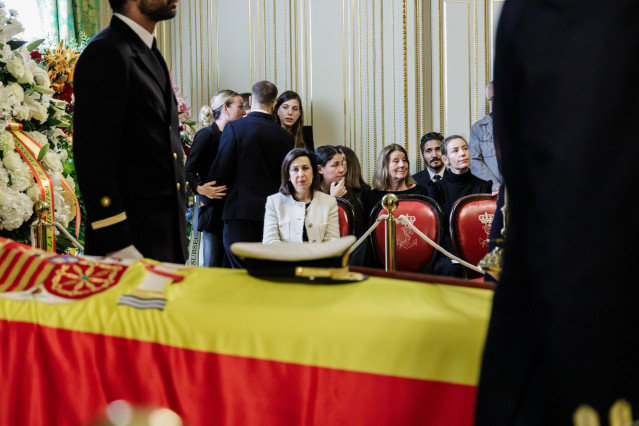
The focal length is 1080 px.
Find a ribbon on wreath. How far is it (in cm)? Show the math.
Location: (38, 174)
Endpoints: (19, 123), (54, 251)
Span in the image = √((54 − 19)² + (251 − 123)²) = 133 px
Real span ≈ 60.1 cm
Distance from the camera = focal length × real span / span in the image = 1080 × 60.1 / 133 = 488.0 cm
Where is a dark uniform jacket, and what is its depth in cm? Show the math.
Location: (128, 148)
Endpoints: (112, 18), (146, 256)
Span in the image = √((146 − 112)² + (256 − 18)²) = 240 px
Real span ≈ 94.6 cm
Distance from the camera = focal length × real span / span in the image = 1080 × 94.6 / 240 = 425.7 cm
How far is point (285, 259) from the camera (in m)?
3.654
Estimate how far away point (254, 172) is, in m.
6.674
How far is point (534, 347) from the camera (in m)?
3.120
